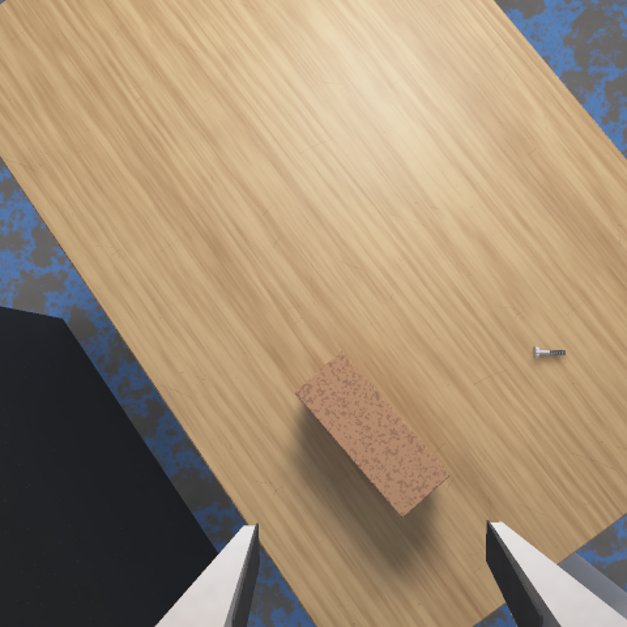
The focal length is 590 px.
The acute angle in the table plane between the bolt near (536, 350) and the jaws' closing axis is 2 deg.
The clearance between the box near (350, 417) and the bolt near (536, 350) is 5 inches.
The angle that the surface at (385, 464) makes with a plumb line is 90 deg.
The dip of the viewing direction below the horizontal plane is 83 deg.
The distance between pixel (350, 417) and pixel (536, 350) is 8 inches.
